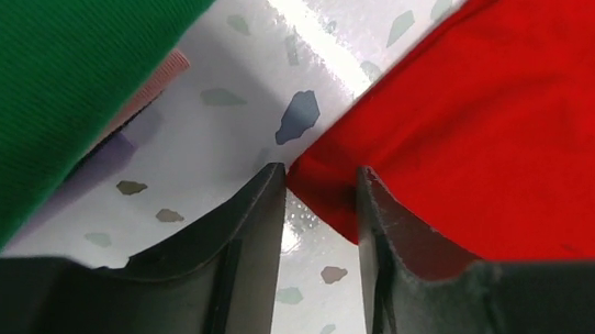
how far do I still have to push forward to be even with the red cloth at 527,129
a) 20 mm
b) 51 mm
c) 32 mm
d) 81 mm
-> c)
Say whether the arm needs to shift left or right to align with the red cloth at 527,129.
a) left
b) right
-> b)
